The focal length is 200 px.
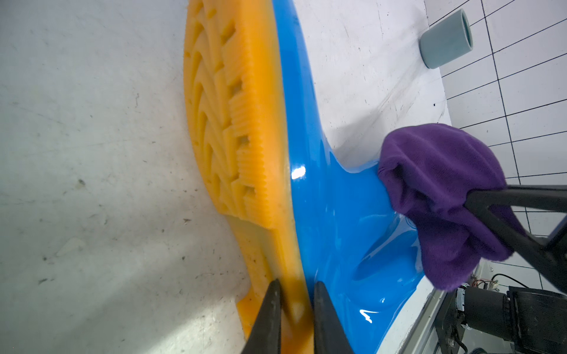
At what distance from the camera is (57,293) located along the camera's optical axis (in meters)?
0.09

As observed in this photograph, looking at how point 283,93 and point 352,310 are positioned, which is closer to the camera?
point 283,93

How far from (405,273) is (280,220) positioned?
6.28 inches

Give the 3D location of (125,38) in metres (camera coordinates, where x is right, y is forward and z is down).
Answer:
(-0.089, 0.109, -0.072)

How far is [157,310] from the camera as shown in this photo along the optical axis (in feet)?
0.34

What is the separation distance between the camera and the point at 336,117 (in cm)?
21.7

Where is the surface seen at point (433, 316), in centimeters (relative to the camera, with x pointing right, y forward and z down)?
(22.5, 30.4, 20.2)

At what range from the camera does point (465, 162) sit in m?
0.17

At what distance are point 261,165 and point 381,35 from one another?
358 millimetres

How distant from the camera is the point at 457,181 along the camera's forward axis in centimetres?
16.8

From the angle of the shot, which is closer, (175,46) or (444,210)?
(175,46)

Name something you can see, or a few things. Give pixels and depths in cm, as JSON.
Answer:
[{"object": "grey cup", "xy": [446, 38], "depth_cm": 38.3}, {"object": "bunched purple cloth", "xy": [441, 190], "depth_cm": 16.7}]

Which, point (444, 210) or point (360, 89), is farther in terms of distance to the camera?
point (360, 89)

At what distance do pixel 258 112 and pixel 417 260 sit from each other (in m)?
0.20

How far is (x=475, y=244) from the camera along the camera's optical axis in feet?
0.56

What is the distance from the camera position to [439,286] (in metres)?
0.17

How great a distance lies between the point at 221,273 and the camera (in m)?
0.13

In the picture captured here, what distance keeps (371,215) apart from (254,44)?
146 mm
